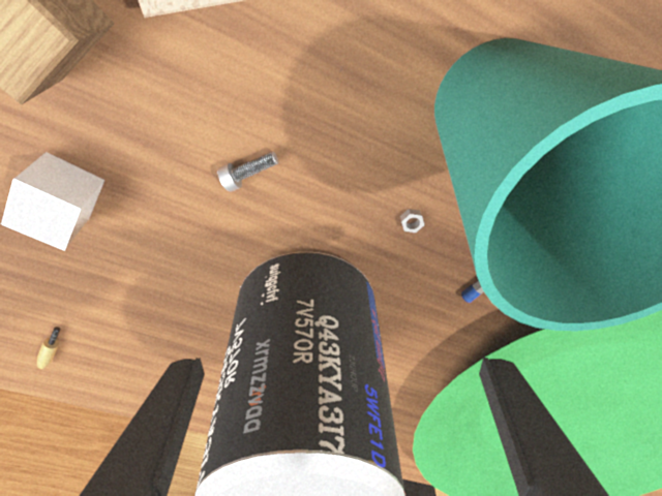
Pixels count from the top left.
Measured from the camera, the plug seen at (x=49, y=348) sits behind the nut seen at (x=414, y=225) by four centimetres.
The range from the camera to the bolt seen at (x=248, y=168) is eighteen centimetres.
In the real scene, the cup seen at (x=573, y=197) and the can seen at (x=303, y=388) are separated by eleven centimetres, point to point.
The depth at the block seen at (x=52, y=200) is seventeen centimetres.
